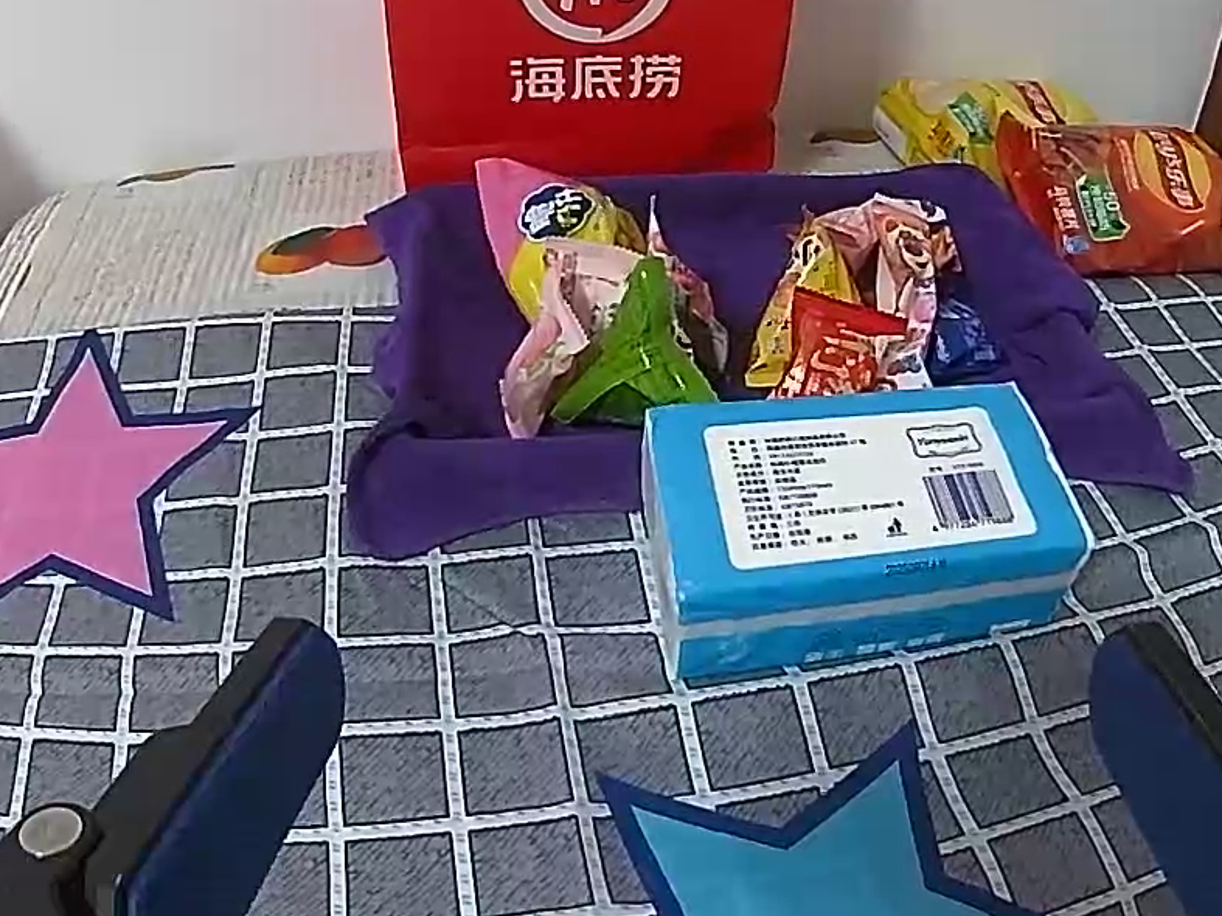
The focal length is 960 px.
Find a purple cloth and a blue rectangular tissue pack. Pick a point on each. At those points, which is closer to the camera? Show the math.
Purple cloth: at (435, 472), depth ~ 36.3 cm
Blue rectangular tissue pack: at (884, 520), depth ~ 32.8 cm
Compare the depths: 32.8 < 36.3
Answer: blue rectangular tissue pack
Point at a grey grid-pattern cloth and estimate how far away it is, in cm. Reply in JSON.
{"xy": [452, 913], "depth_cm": 25.4}
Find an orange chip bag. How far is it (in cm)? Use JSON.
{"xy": [1124, 199], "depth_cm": 55.1}
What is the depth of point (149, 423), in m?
0.402
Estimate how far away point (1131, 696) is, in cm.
9.8
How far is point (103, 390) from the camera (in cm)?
40.9
